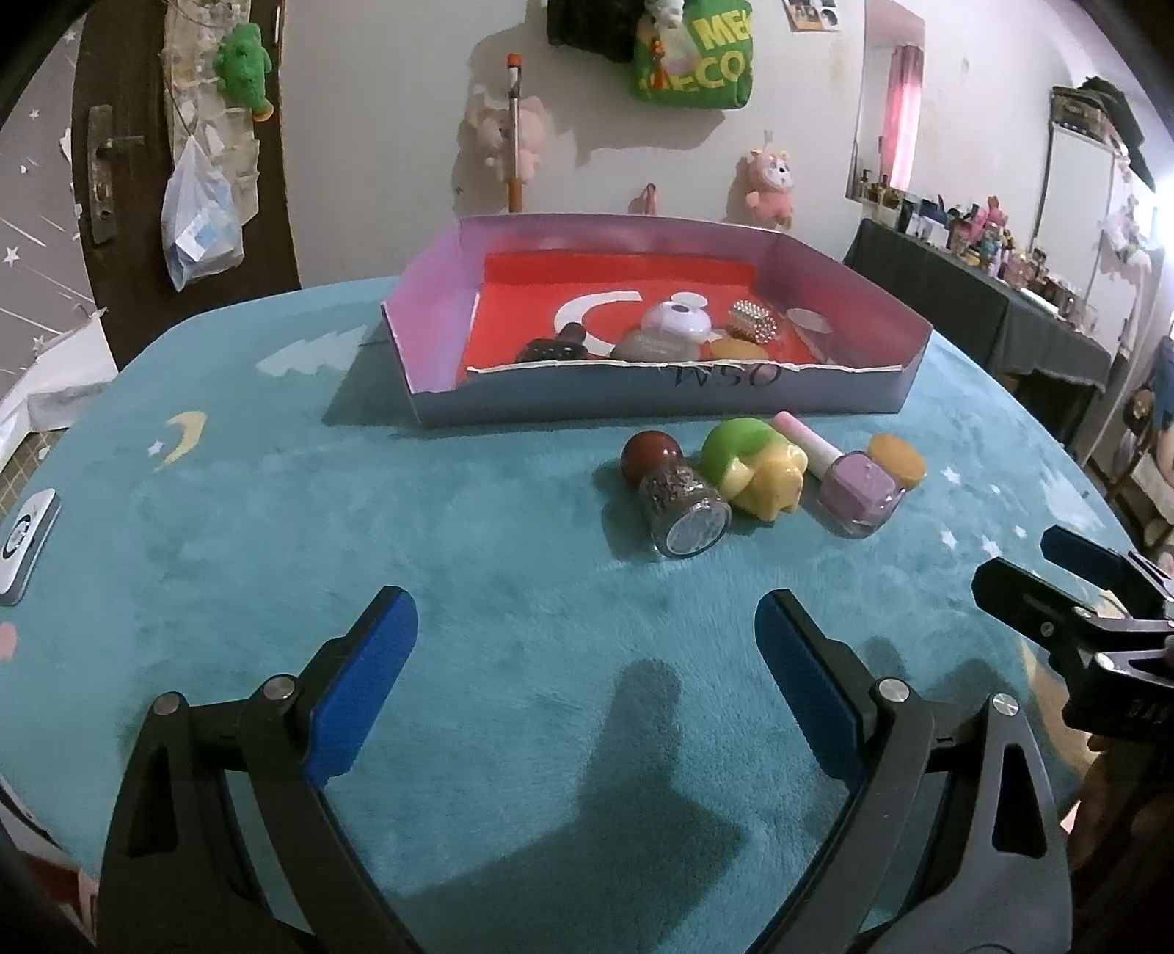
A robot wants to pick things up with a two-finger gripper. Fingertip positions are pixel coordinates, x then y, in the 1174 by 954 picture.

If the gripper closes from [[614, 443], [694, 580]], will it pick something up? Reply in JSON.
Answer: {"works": true}

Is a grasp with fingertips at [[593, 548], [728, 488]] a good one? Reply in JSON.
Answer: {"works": false, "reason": "blocked"}

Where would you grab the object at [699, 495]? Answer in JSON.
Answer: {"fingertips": [[618, 446], [735, 563]]}

